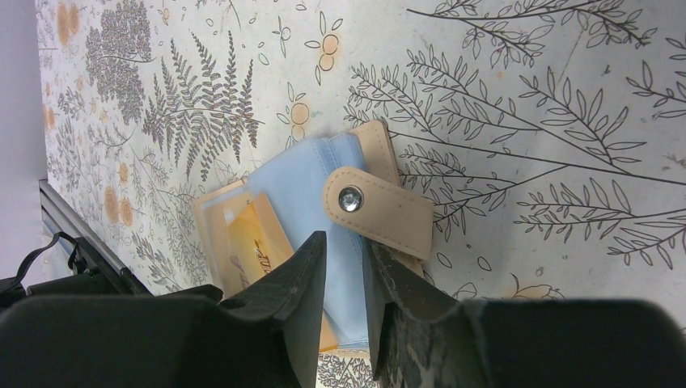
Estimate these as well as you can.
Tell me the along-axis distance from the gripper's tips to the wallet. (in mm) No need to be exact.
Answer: 33 mm
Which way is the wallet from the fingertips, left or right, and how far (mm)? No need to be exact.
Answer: 7 mm right
